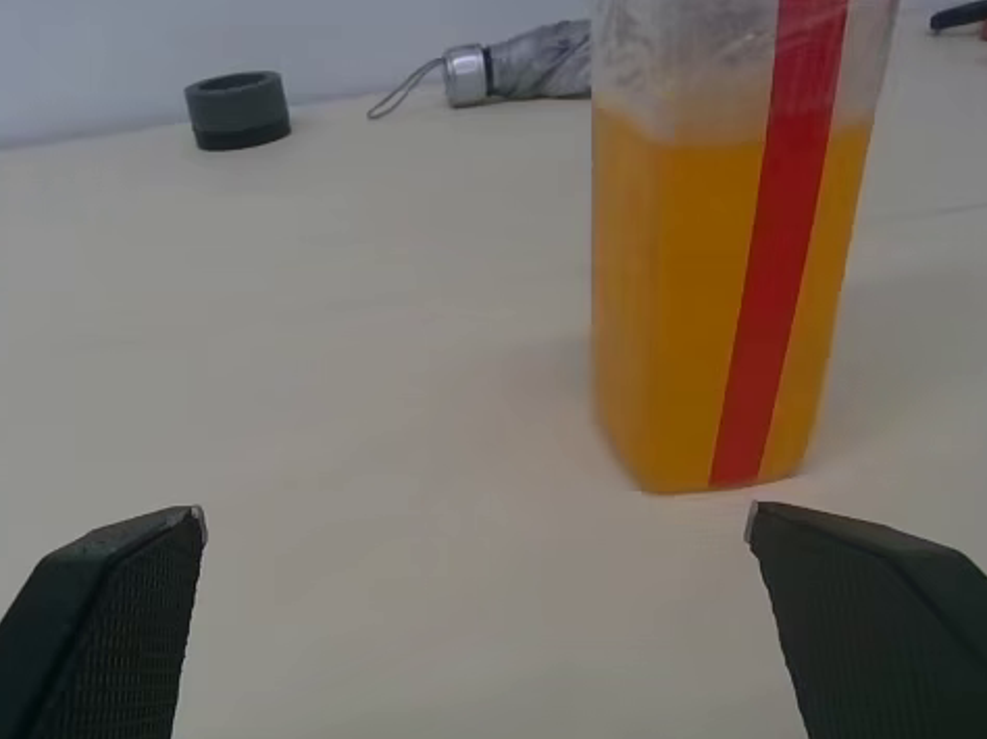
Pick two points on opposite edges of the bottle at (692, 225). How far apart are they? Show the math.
Physical size: about 5.6 cm
Opposite edges: (592, 225), (854, 225)
Size in the image = 854 - 592 = 262 px
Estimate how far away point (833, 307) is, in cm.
17.2
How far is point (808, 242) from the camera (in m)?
0.16
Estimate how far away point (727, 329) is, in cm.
17.3
